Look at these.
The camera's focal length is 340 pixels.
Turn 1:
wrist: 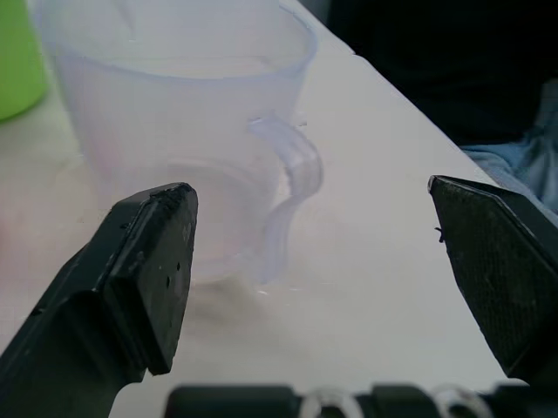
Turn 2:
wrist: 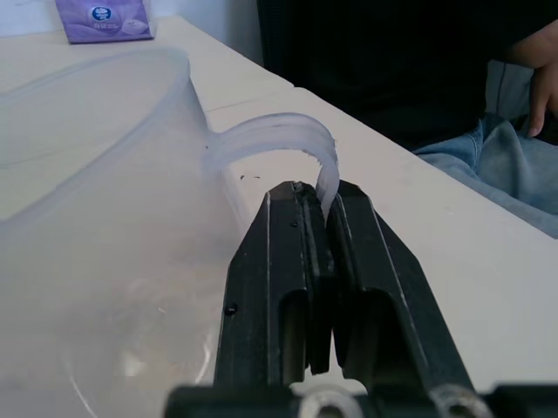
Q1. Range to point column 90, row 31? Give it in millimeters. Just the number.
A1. 553

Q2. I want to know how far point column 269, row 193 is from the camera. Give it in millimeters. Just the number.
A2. 77

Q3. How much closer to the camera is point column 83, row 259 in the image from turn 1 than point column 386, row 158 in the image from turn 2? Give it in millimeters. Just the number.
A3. 207

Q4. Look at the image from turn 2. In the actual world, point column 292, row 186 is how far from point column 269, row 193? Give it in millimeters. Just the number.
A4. 6

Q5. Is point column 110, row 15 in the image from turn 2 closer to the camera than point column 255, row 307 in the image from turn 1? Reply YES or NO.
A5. NO.

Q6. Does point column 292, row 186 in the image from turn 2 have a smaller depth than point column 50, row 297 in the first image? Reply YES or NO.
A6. NO.

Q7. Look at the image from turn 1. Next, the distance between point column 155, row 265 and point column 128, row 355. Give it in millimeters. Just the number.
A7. 17

